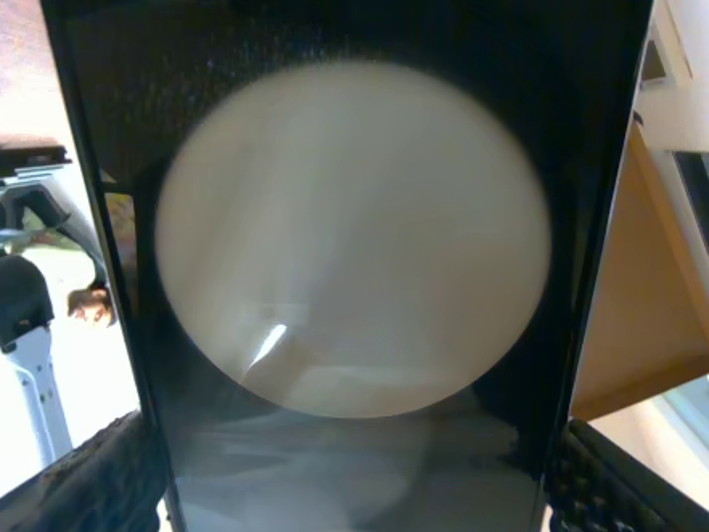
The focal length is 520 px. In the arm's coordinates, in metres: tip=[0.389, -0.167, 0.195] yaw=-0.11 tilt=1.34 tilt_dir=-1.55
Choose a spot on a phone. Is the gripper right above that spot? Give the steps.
Phone: at (349, 259)
Spot straight below the gripper: (360, 444)
Offset right in the image ≈ 0.016 m (as if seen from straight overhead; perspective puts the point's pixel left of the landing spot)
Offset up in the image ≈ 0.011 m
Image right, in the arm's axes = (cos(yaw), sin(yaw)) = (cos(-0.11), sin(-0.11)) = (0.994, -0.110)
Image up, in the arm's axes = (-sin(yaw), cos(yaw)) = (0.110, 0.994)
Move = offset right × image right + offset up × image up = 0.016 × (0.994, -0.110) + 0.011 × (0.110, 0.994) = (0.017, 0.009) m
Goal = tip + move = (0.389, -0.167) + (0.017, 0.009) = (0.406, -0.158) m
Distance to move = √(0.017² + 0.009²) = 0.019 m
Lined up (within 0.02 m)? 0.019 < 0.02, so yes
